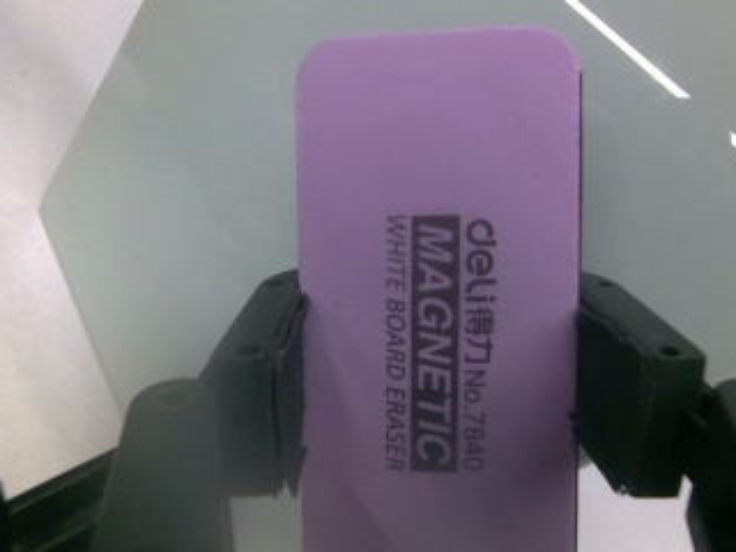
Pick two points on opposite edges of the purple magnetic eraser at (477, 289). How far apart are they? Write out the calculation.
Real size ≈ 4.4 cm
Edge pixels: (307, 289), (576, 289)
Apparent size = 576 - 307 = 269 px
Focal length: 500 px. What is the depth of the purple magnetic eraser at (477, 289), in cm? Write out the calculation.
Depth = focal length * real size / apparent size = 500 * 4.4 / 269 = 8.2 cm
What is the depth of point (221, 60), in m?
0.166
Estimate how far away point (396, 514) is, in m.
0.085
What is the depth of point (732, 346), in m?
0.089
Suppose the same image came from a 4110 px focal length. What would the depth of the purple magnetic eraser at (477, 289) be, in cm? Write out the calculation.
Depth = focal length * real size / apparent size = 4110 * 4.4 / 269 = 67.2 cm
